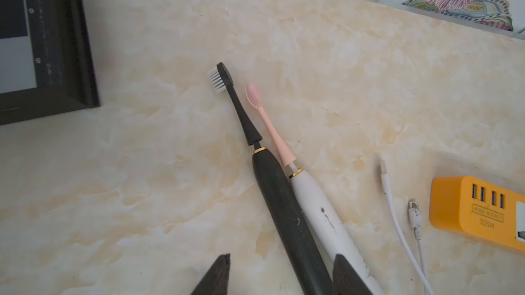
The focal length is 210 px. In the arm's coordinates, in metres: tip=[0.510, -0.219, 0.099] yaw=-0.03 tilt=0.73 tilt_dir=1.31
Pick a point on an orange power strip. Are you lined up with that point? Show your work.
Orange power strip: pixel (490, 213)
Where the gripper would land if lowered straight down: (261, 238)
Offset right in the image ≈ 0.202 m
Offset up in the image ≈ 0.018 m
Image right, in the arm's axes = (cos(yaw), sin(yaw)) = (cos(-0.03), sin(-0.03)) = (1.000, -0.030)
Image up, in the arm's axes = (-sin(yaw), cos(yaw)) = (0.030, 1.000)
Move = offset right · image right + offset up · image up = 0.202 · (1.000, -0.030) + 0.018 · (0.030, 1.000) = (0.203, 0.012) m
New position = tip + move = (0.510, -0.219) + (0.203, 0.012) = (0.713, -0.207) m
Distance to move = √(0.203² + 0.012²) = 0.203 m
Lined up (within 0.02 m)? 0.203 ≥ 0.02, so no
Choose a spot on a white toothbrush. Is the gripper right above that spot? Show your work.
White toothbrush: pixel (322, 216)
Where the gripper would land if lowered straight down: (261, 238)
Offset right in the image ≈ 0.045 m
Offset up in the image ≈ 0.017 m
Image right, in the arm's axes = (cos(yaw), sin(yaw)) = (cos(-0.03), sin(-0.03)) = (1.000, -0.030)
Image up, in the arm's axes = (-sin(yaw), cos(yaw)) = (0.030, 1.000)
Move = offset right · image right + offset up · image up = 0.045 · (1.000, -0.030) + 0.017 · (0.030, 1.000) = (0.046, 0.016) m
New position = tip + move = (0.510, -0.219) + (0.046, 0.016) = (0.556, -0.203) m
Distance to move = √(0.046² + 0.016²) = 0.049 m
Lined up (within 0.02 m)? 0.049 ≥ 0.02, so no
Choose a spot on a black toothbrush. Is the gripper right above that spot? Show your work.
Black toothbrush: pixel (284, 213)
Where the gripper would land if lowered straight down: (261, 238)
Offset right in the image ≈ 0.014 m
Offset up in the image ≈ 0.019 m
Image right, in the arm's axes = (cos(yaw), sin(yaw)) = (cos(-0.03), sin(-0.03)) = (1.000, -0.030)
Image up, in the arm's axes = (-sin(yaw), cos(yaw)) = (0.030, 1.000)
Move = offset right · image right + offset up · image up = 0.014 · (1.000, -0.030) + 0.019 · (0.030, 1.000) = (0.015, 0.019) m
New position = tip + move = (0.510, -0.219) + (0.015, 0.019) = (0.525, -0.200) m
Distance to move = √(0.015² + 0.019²) = 0.024 m
Lined up (within 0.02 m)? 0.024 ≥ 0.02, so no
